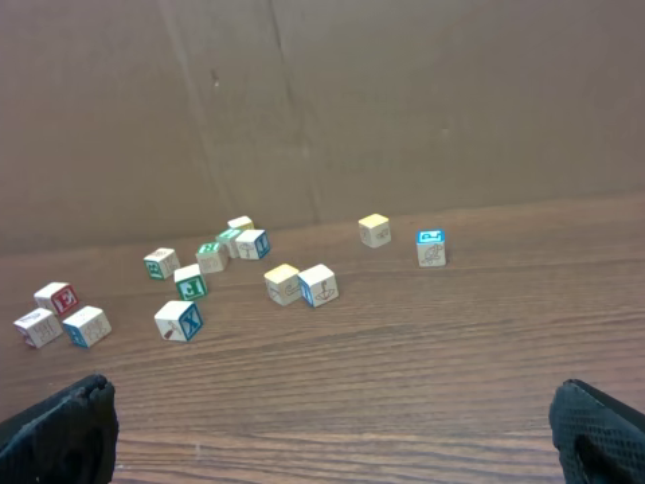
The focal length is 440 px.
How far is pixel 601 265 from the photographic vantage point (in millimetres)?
419

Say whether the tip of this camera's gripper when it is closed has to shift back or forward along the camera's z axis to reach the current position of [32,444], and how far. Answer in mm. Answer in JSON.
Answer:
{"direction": "back", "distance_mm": 22}

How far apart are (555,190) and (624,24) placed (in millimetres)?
204

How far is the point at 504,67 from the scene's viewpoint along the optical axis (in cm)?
51.5

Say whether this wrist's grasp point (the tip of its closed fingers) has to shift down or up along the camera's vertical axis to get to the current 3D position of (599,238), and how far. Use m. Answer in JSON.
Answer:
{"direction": "up", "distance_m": 0.038}

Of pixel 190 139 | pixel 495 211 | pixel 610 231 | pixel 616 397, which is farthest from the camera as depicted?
pixel 190 139

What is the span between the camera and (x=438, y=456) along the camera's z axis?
27.6cm

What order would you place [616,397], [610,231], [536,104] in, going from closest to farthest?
[616,397], [610,231], [536,104]

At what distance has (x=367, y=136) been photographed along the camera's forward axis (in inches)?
23.14

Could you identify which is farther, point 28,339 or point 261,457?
point 28,339

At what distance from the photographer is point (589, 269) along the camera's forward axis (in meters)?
0.42

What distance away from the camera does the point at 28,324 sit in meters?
0.49

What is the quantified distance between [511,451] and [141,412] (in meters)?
0.29

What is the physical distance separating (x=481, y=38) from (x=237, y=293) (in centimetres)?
41.9

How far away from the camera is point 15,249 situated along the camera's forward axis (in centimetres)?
84.6

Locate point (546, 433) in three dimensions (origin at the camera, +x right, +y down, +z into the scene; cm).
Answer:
(14.4, 12.3, 27.2)

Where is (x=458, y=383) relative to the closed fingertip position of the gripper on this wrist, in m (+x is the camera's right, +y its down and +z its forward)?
(0.099, 0.073, 0.231)

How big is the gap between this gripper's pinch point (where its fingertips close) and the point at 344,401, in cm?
25.6

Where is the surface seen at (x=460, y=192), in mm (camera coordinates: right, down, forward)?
(192, -68, 598)

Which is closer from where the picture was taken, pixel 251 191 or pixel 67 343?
pixel 67 343

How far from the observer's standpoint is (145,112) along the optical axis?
64.0 centimetres

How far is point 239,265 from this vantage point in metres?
0.58

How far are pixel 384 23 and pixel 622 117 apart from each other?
314mm

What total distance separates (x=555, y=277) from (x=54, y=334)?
21.51 inches

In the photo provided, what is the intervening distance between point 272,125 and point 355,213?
0.17 meters

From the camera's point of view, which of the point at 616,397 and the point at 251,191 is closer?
the point at 616,397

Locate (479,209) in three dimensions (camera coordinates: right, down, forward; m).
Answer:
(0.216, -0.045, 0.591)
